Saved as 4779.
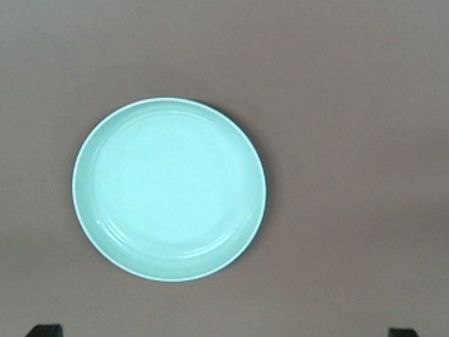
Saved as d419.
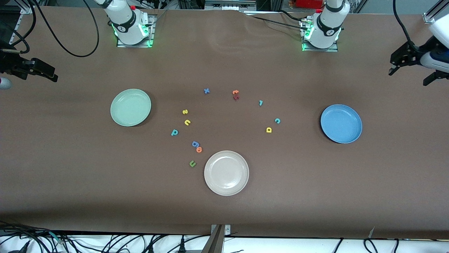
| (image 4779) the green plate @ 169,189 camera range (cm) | 58.4 |
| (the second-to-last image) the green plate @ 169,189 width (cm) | 20.0 |
